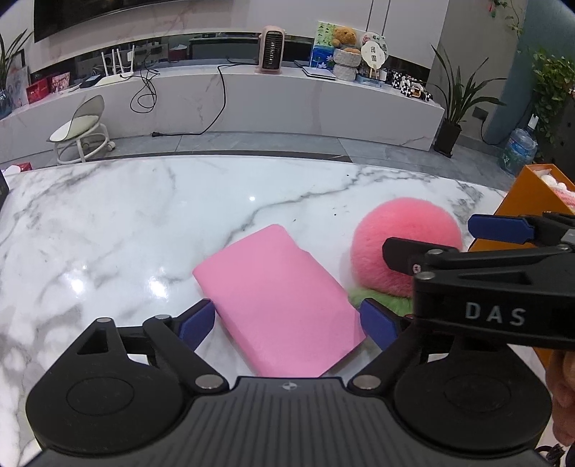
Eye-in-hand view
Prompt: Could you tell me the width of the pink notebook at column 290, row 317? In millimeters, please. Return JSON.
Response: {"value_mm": 70}

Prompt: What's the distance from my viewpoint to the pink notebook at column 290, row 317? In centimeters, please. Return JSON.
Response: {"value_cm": 14.7}

